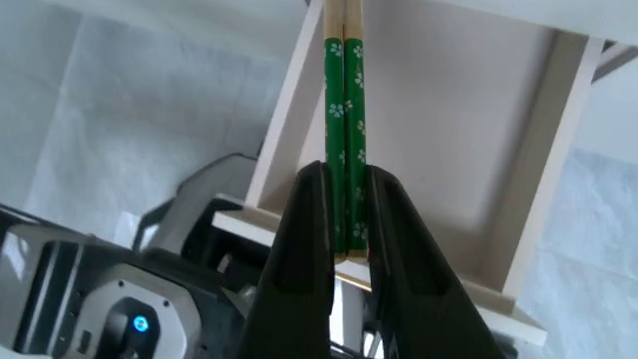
(1) Where along the depth axis is point (399,90), counting from the camera (inches)?
Solution: around 25.2 in
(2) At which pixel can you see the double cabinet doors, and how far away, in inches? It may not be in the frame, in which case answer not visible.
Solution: not visible
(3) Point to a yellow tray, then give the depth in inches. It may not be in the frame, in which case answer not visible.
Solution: not visible
(4) Guess how far point (393,64) is from the lens. Give it in inches.
Solution: around 25.3 in
(5) Give the pixel coordinates of the open drawer. It may not be in the frame, in which case answer not visible.
Solution: (459,153)
